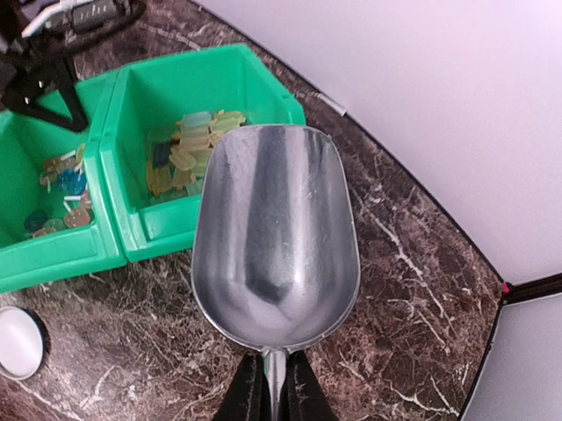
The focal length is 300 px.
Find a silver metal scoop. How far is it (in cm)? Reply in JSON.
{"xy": [276, 267], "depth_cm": 10.9}
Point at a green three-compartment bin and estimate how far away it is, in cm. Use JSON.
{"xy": [139, 98], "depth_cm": 24.5}
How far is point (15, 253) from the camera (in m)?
0.138
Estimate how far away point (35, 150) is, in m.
0.229
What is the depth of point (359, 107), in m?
0.523
